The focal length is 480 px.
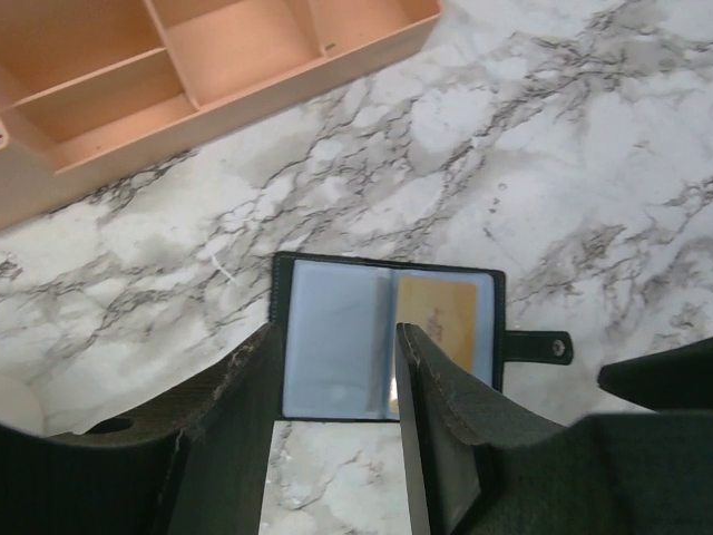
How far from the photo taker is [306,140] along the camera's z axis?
0.317m

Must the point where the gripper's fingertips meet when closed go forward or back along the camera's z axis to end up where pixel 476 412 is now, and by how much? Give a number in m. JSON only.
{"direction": "back", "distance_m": 0.071}

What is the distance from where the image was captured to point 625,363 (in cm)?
23.5

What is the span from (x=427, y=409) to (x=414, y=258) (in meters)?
0.234

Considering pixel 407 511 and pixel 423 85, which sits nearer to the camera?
pixel 407 511

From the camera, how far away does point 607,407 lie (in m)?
0.338

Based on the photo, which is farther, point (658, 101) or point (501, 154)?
point (658, 101)

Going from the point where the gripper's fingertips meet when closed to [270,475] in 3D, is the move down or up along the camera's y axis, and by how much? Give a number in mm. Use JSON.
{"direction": "down", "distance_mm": 107}

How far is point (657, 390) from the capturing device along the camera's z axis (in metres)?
0.227

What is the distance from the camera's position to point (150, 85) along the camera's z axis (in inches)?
10.56

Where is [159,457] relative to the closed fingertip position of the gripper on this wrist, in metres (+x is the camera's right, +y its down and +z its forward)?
(-0.019, 0.003, -0.090)

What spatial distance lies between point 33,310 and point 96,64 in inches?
5.70

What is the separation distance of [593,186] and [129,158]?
31.3 centimetres

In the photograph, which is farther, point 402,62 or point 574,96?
point 574,96

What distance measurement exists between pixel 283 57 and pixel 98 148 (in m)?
0.121

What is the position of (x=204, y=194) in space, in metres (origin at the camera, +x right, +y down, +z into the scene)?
(-0.095, -0.045, 0.303)

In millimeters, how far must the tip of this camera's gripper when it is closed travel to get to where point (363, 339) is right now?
159

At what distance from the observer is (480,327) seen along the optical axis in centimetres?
31.5

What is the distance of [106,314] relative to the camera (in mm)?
286

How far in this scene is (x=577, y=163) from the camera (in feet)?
1.153

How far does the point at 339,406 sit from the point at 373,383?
25 mm

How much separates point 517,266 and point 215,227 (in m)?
0.204

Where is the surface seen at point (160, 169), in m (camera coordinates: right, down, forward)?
(-0.121, -0.060, 0.299)

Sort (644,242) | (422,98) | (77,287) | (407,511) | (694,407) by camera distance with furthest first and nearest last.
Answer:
(644,242)
(422,98)
(407,511)
(77,287)
(694,407)

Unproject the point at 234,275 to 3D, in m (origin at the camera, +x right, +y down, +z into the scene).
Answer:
(-0.076, 0.005, 0.301)

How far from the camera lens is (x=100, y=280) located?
0.288m

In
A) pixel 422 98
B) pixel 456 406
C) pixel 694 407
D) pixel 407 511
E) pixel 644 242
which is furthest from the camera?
pixel 644 242
